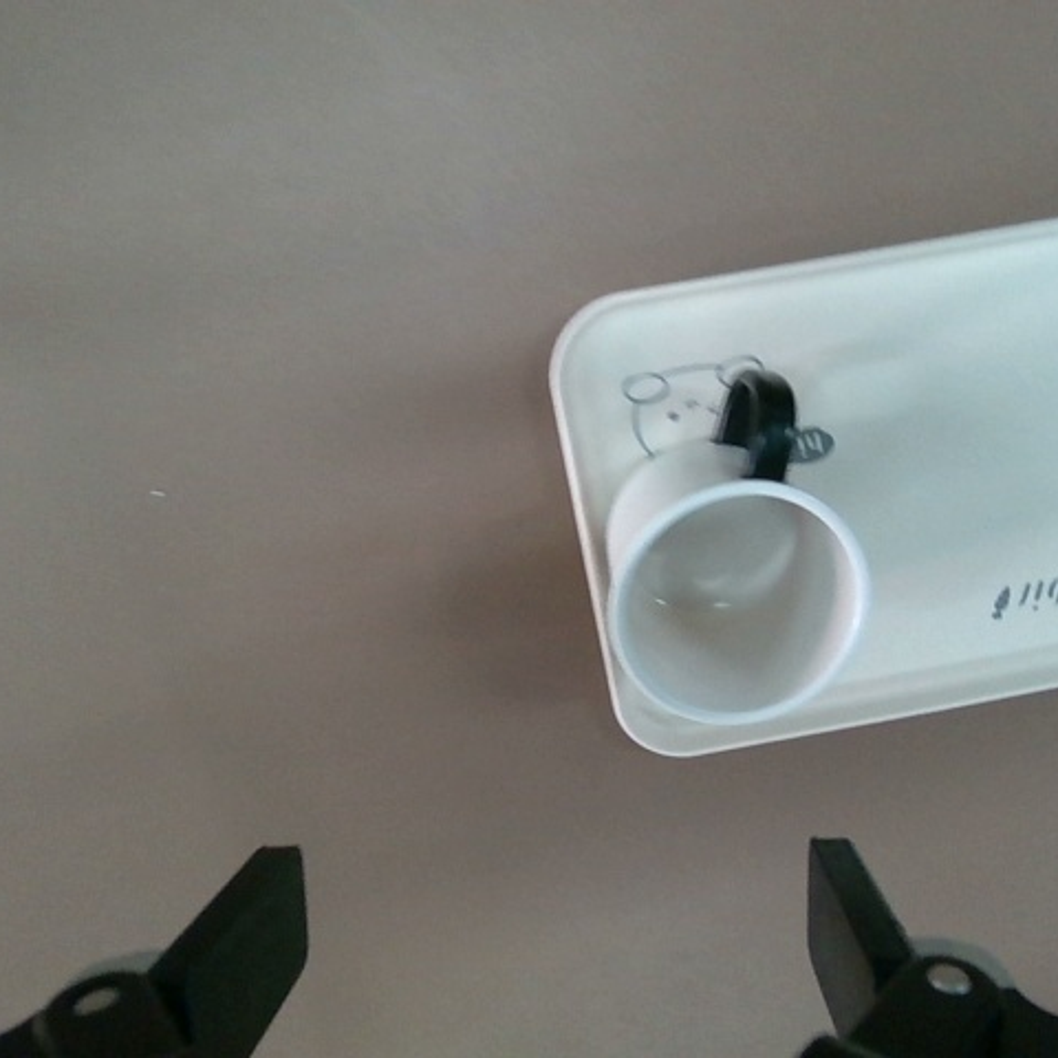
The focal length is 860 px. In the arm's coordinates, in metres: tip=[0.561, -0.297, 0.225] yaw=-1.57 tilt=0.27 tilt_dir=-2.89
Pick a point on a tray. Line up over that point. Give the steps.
Tray: pixel (1052, 400)
Where the gripper would land: (554, 501)
Error right in the image: about 0.224 m
Error up in the image: about 0.038 m
Image right, in the arm's axes = (cos(yaw), sin(yaw)) = (cos(-1.57), sin(-1.57)) = (0.001, -1.000)
Image up, in the arm's axes = (-sin(yaw), cos(yaw)) = (1.000, 0.001)
Move = error right * image right + error up * image up = 0.224 * (0.001, -1.000) + 0.038 * (1.000, 0.001) = (0.038, -0.224) m
New position = tip + move = (0.561, -0.297) + (0.038, -0.224) = (0.599, -0.521) m
Length of the move = sqrt(0.038^2 + (-0.224)^2) = 0.227 m
Lined up before the move (within 0.02 m)? 0.227 >= 0.02, so no
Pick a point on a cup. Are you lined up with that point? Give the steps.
Cup: pixel (737, 607)
Where the gripper would land: (554, 501)
Error right in the image: about 0.082 m
Error up in the image: about -0.053 m
Image right, in the arm's axes = (cos(yaw), sin(yaw)) = (cos(-1.57), sin(-1.57)) = (0.001, -1.000)
Image up, in the arm's axes = (-sin(yaw), cos(yaw)) = (1.000, 0.001)
Move = error right * image right + error up * image up = 0.082 * (0.001, -1.000) + (-0.053) * (1.000, 0.001) = (-0.053, -0.082) m
New position = tip + move = (0.561, -0.297) + (-0.053, -0.082) = (0.508, -0.379) m
Length of the move = sqrt((-0.053)^2 + (-0.082)^2) = 0.098 m
Lined up (within 0.02 m)? 0.098 >= 0.02, so no
